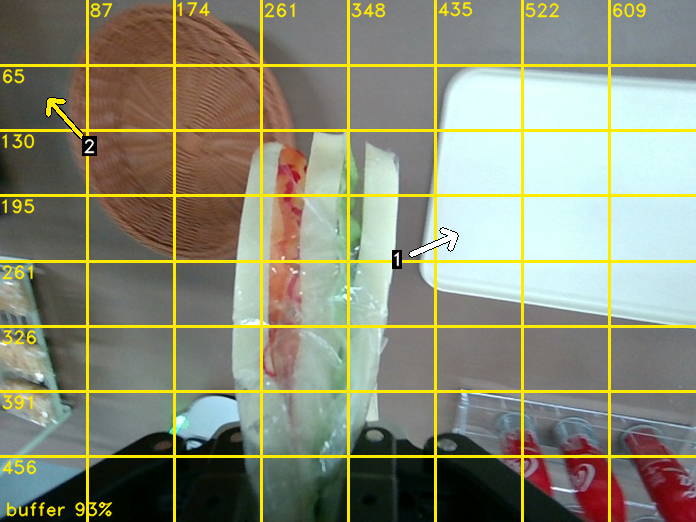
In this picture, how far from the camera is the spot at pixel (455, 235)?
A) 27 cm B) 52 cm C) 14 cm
B)
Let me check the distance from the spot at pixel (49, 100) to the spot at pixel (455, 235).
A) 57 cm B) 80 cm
A)
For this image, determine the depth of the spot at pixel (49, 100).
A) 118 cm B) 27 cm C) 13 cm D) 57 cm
D)
